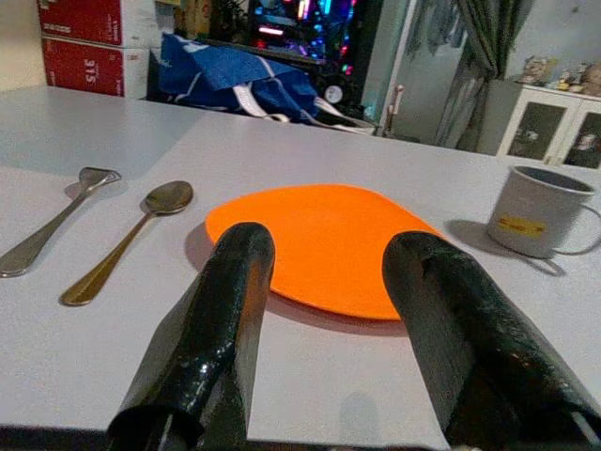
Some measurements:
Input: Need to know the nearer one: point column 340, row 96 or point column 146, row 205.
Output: point column 146, row 205
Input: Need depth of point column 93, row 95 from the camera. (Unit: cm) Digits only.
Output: 73.4
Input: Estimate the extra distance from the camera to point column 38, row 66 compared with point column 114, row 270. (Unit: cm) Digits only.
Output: 46.4
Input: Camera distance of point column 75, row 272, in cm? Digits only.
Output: 25.9
